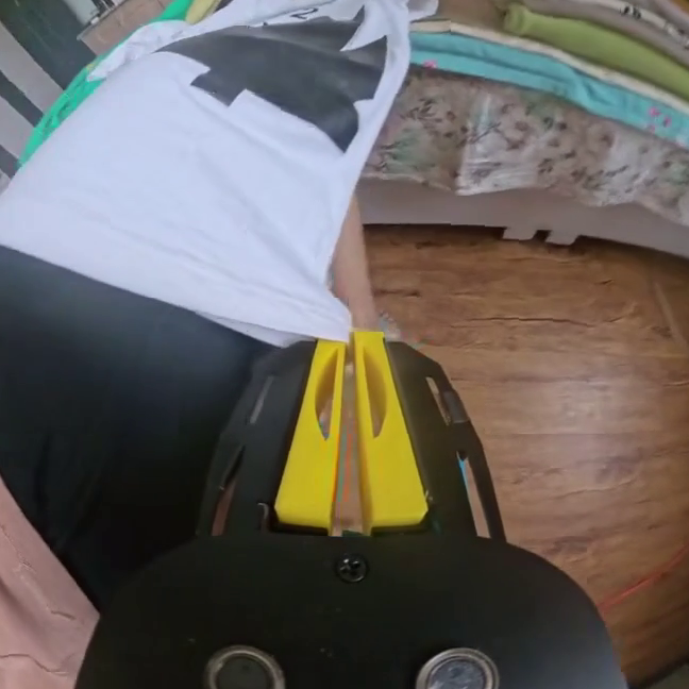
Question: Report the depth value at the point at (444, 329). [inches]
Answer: 32.1

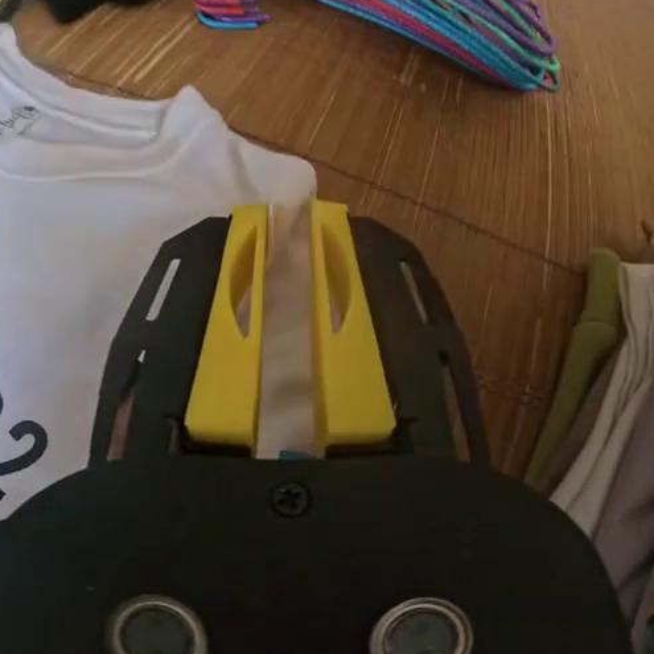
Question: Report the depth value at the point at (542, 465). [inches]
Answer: 9.2

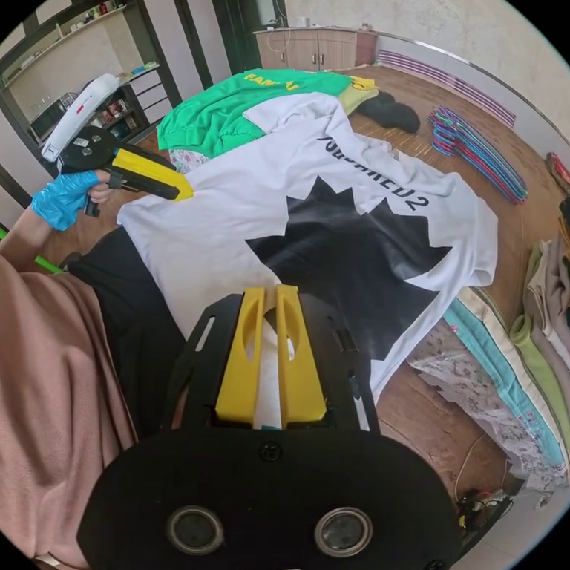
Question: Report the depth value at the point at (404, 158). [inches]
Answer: 17.4

